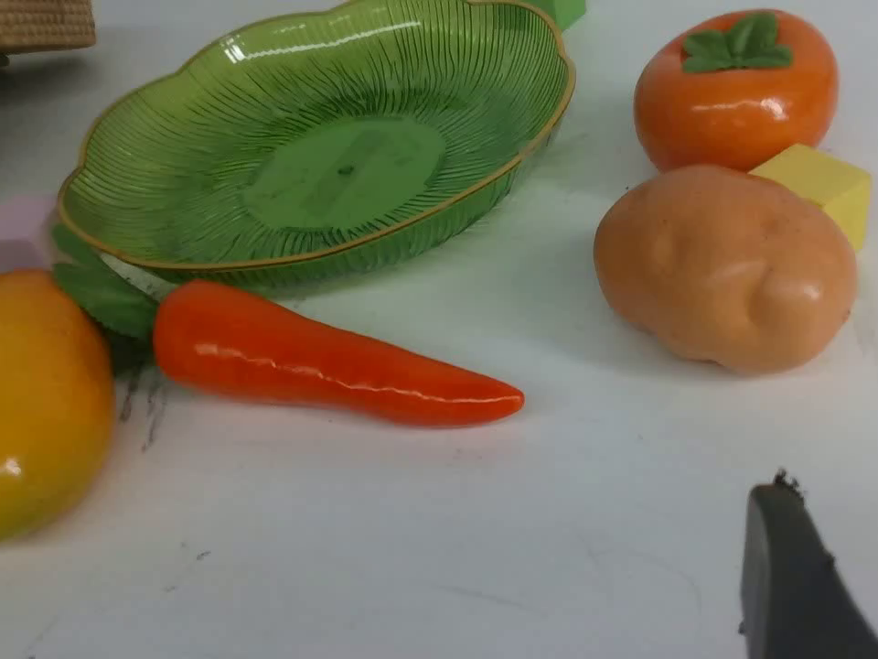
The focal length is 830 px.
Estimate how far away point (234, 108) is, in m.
0.459
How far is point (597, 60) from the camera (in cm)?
47.5
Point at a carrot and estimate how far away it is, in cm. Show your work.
Position in the image: (239, 349)
Opposite edges: (154, 322), (506, 416)
Size in pixels = sqrt((506 - 154)^2 + (416 - 322)^2) = 364 px
Physical size ≈ 13.5 cm
Distance = focal length * physical size / size in pixels = 830 * 13.5 / 364 = 30.8 cm
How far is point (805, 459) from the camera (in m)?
0.264
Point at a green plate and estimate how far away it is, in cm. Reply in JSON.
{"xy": [304, 158], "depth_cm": 44.7}
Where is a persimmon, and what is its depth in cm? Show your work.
Position in the image: (739, 83)
Opposite edges: (636, 90), (838, 90)
Size in pixels = 838 - 636 = 202 px
Physical size ≈ 8.0 cm
Distance = focal length * physical size / size in pixels = 830 * 8.0 / 202 = 32.9 cm
